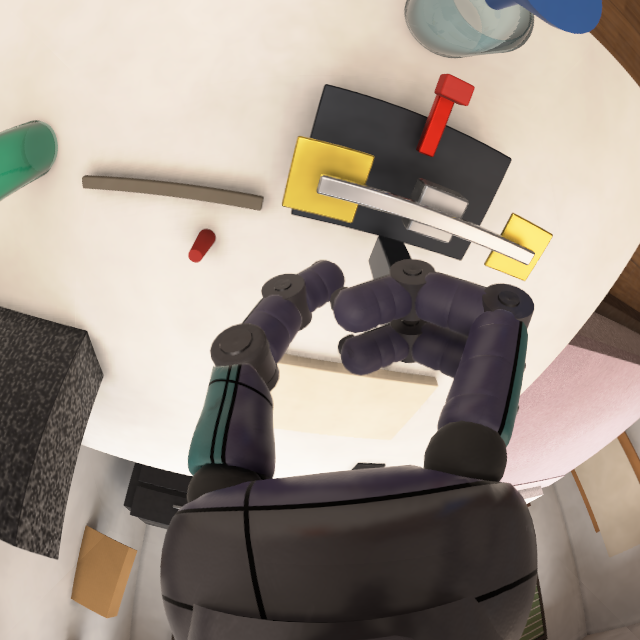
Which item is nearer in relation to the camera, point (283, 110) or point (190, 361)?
point (283, 110)

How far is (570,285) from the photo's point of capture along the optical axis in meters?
0.382

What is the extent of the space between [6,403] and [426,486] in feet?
1.833

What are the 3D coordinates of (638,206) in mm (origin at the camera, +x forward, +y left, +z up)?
(277, -494, 176)

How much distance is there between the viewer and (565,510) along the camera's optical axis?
274.4cm

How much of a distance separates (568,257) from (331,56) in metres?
0.407

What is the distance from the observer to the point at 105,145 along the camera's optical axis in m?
0.252

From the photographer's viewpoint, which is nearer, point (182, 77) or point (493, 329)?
point (493, 329)

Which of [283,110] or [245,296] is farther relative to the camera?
[245,296]

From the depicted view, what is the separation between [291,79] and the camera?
0.229 metres

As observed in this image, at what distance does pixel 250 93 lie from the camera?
23.7 cm

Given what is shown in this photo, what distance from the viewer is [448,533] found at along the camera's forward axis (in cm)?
2.5

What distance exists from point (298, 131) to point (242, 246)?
14.7cm

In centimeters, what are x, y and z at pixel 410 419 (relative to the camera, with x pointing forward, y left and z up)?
(61.0, -18.9, -20.8)

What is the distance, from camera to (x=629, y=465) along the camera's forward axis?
199.6 cm

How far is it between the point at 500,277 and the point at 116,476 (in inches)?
81.61

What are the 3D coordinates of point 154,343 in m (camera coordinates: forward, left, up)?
(0.456, 0.268, -0.038)

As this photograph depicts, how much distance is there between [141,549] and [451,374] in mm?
2937

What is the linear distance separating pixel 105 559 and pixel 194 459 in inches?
68.07

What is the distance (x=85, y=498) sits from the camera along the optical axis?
1.037m

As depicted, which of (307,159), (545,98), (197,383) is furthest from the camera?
(197,383)

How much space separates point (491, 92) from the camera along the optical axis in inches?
8.83

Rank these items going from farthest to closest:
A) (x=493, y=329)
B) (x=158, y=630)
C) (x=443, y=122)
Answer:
(x=158, y=630) > (x=443, y=122) > (x=493, y=329)
